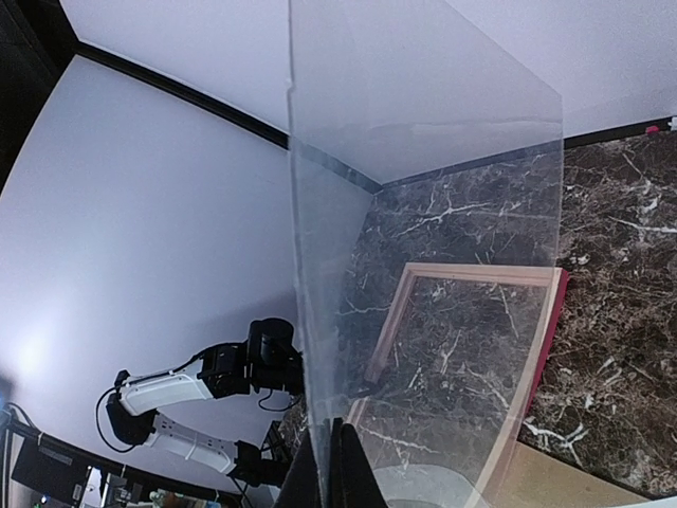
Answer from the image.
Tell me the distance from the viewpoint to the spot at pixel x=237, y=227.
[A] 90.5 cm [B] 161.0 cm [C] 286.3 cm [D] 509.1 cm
[A]

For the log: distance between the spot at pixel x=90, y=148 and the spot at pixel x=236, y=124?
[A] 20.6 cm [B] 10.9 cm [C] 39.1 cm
[C]

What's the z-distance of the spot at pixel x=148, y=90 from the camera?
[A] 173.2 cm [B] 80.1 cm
[B]

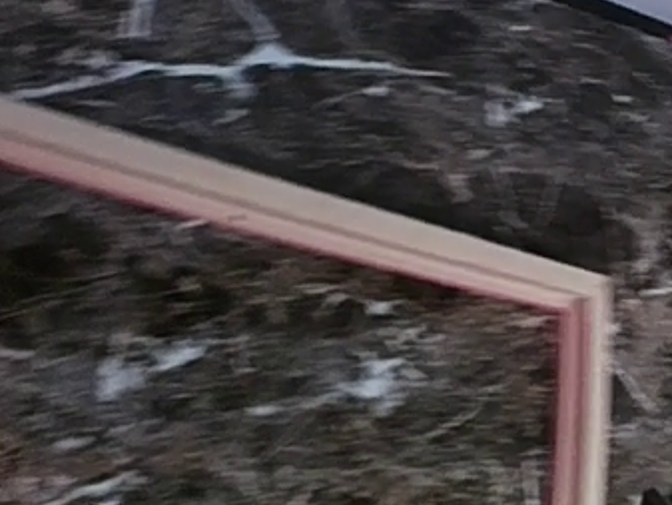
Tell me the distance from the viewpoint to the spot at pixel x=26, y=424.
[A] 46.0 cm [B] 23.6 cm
[B]

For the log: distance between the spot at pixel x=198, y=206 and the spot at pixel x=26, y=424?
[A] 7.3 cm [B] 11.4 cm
[B]

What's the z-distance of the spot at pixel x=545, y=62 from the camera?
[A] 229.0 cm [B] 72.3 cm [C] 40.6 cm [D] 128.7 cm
[C]

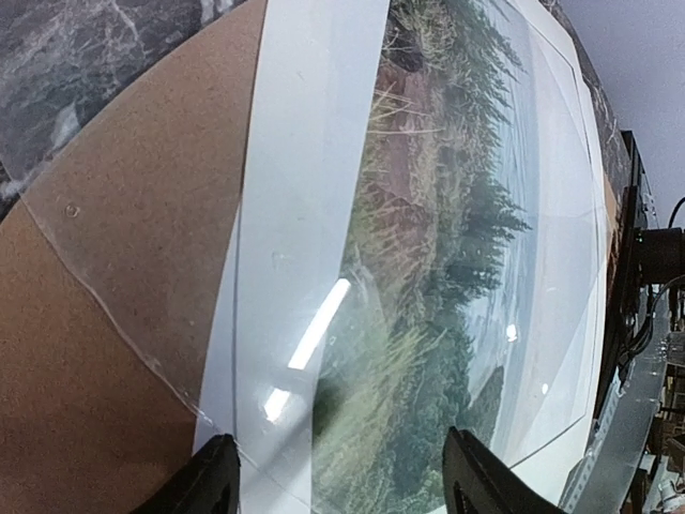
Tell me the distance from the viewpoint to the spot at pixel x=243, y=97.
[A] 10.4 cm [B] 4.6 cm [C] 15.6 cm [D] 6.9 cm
[A]

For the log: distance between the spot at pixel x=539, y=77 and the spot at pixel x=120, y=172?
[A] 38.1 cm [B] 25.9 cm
[B]

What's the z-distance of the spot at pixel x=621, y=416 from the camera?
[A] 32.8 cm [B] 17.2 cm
[A]

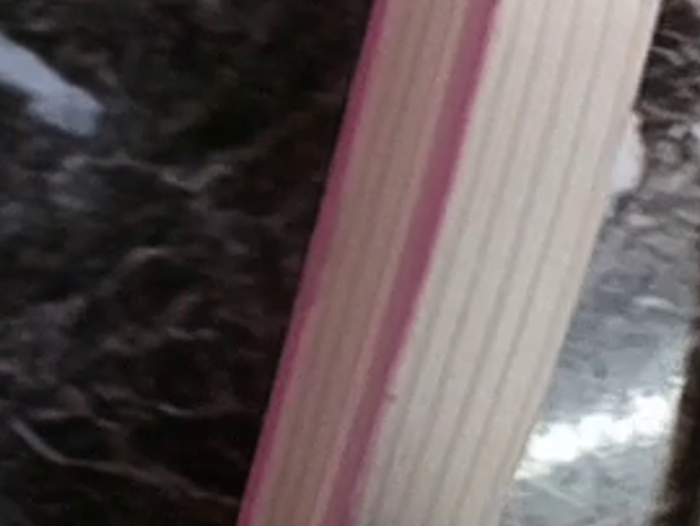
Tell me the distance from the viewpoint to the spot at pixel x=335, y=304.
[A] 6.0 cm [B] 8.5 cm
[B]

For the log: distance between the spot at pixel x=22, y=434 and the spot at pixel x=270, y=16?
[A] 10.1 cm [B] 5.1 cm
[B]

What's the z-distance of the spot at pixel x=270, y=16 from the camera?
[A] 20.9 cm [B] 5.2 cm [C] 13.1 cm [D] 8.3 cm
[D]

